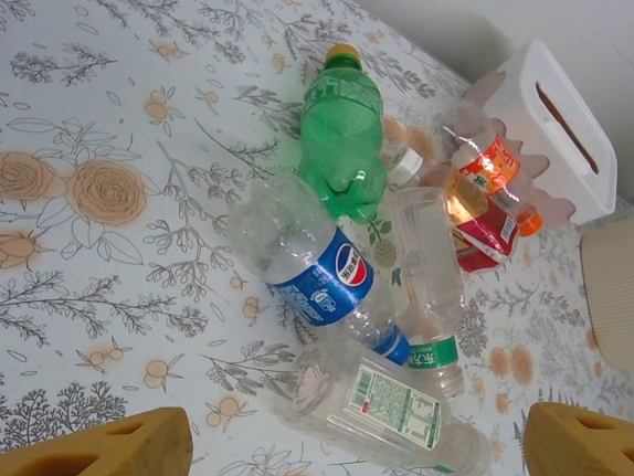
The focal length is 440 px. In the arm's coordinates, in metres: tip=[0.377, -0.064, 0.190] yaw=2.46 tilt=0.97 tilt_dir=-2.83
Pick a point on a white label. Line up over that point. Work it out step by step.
White label: pixel (387, 410)
Going straight down, the gripper lands at: (150, 419)
Error right in the picture ≈ 0.119 m
Error up in the picture ≈ 0.003 m
Picture right, in the arm's axes = (cos(yaw), sin(yaw)) = (cos(2.46), sin(2.46)) = (-0.777, 0.630)
Picture up, in the arm's axes = (-sin(yaw), cos(yaw)) = (-0.630, -0.777)
Move = error right · picture right + error up · picture up = 0.119 · (-0.777, 0.630) + 0.003 · (-0.630, -0.777) = (-0.094, 0.073) m
New position = tip + move = (0.377, -0.064) + (-0.094, 0.073) = (0.283, 0.009) m
Distance to move = √((-0.094)² + 0.073²) = 0.119 m
Lined up before the move (within 0.02 m)? 0.119 ≥ 0.02, so no
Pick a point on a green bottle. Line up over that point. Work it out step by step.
Green bottle: pixel (344, 123)
Going straight down, the gripper lands at: (150, 419)
Error right in the picture ≈ 0.086 m
Error up in the picture ≈ 0.187 m
Picture right, in the arm's axes = (cos(yaw), sin(yaw)) = (cos(2.46), sin(2.46)) = (-0.777, 0.630)
Picture up, in the arm's axes = (-sin(yaw), cos(yaw)) = (-0.630, -0.777)
Move = error right · picture right + error up · picture up = 0.086 · (-0.777, 0.630) + 0.187 · (-0.630, -0.777) = (-0.185, -0.091) m
New position = tip + move = (0.377, -0.064) + (-0.185, -0.091) = (0.192, -0.155) m
Distance to move = √((-0.185)² + (-0.091)²) = 0.206 m
Lined up before the move (within 0.02 m)? 0.206 ≥ 0.02, so no
